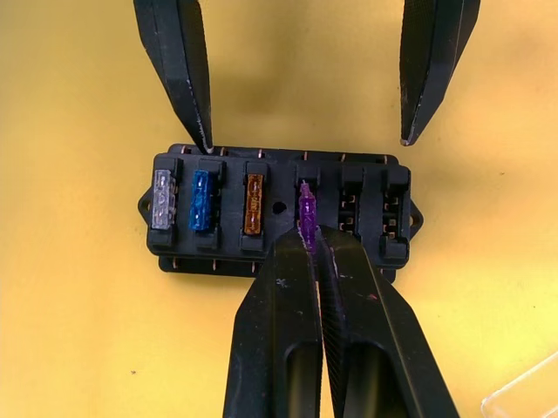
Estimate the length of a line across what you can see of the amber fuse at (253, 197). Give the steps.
Physical span: about 2.2 cm
Edges: (251, 235), (255, 174)
Span in pixels = sqrt((255 - 251)^2 + (235 - 174)^2) = 61 px
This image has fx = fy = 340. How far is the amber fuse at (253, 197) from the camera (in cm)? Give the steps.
Depth = focal length * physical span / span in pixels = 340 * 2.2 / 61 = 12.3 cm
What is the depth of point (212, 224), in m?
0.126
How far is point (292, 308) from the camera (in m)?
0.061
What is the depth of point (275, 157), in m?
0.135
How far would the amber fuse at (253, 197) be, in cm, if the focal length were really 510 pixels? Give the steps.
Depth = focal length * physical span / span in pixels = 510 * 2.2 / 61 = 18.4 cm
